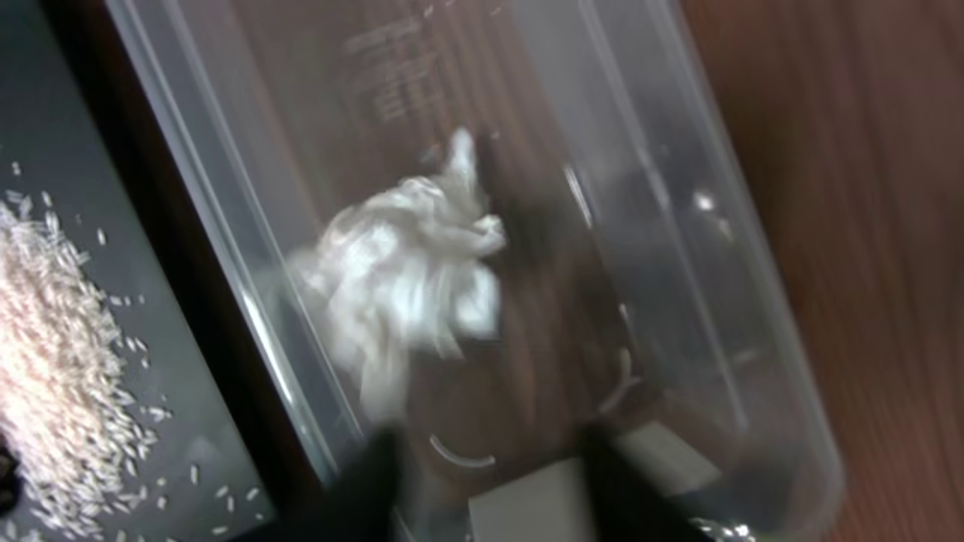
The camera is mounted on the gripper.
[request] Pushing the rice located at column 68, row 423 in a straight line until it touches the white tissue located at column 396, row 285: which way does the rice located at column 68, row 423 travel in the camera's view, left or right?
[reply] right
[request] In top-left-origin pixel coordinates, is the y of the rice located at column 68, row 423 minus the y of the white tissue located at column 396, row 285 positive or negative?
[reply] positive
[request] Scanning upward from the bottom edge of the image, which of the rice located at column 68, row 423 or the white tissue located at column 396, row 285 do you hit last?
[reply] the white tissue
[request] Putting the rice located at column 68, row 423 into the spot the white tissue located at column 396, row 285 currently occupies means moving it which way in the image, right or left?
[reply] right
